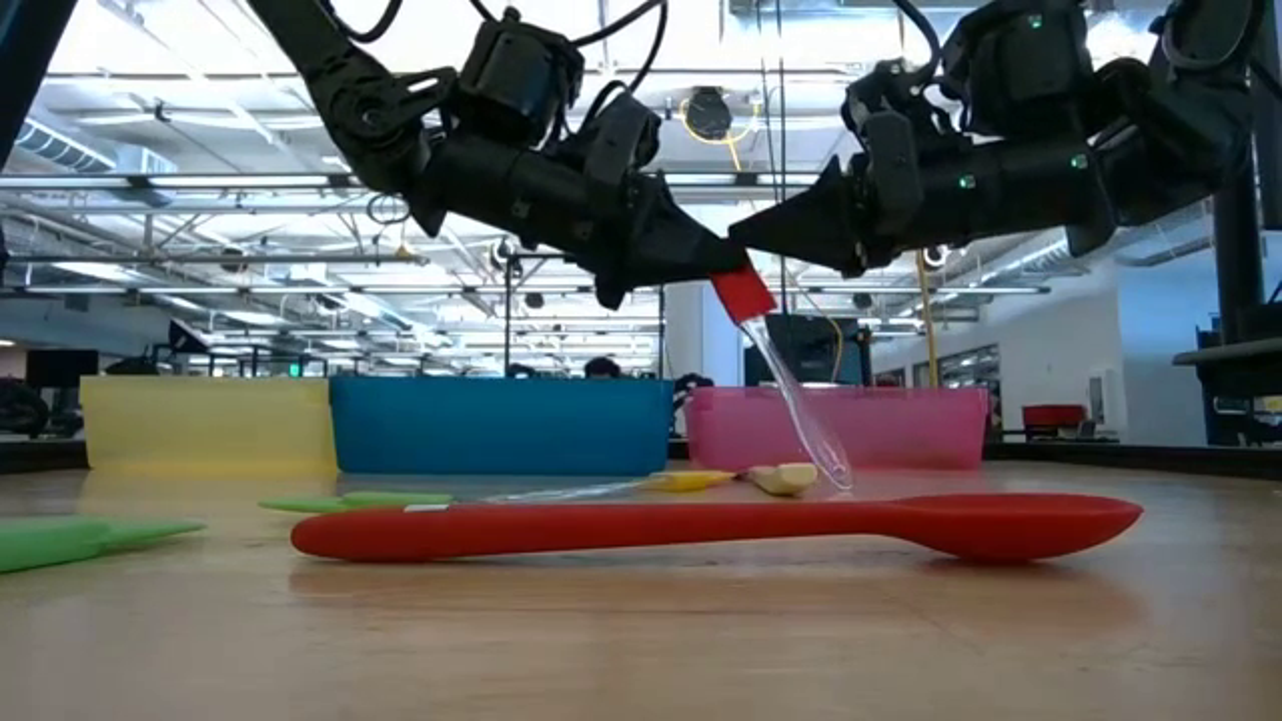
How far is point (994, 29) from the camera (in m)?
0.380
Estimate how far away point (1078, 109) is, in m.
0.389
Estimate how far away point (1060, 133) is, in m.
0.368
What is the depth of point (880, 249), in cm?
41.8
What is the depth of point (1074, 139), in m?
0.363
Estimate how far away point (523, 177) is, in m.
0.405
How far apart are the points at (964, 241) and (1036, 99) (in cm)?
8.6
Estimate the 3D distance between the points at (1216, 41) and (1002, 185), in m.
0.149
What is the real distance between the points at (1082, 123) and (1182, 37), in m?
0.073
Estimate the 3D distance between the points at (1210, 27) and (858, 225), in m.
0.231
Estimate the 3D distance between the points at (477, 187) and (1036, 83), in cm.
33.1
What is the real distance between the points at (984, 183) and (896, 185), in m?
0.091
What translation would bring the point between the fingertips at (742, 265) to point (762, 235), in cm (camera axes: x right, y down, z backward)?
1.1, -1.7, 1.0
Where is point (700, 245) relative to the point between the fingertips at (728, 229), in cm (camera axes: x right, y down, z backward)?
-2.0, 1.3, 1.6
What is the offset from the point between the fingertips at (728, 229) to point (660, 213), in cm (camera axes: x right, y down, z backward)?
-4.4, -0.7, 1.5
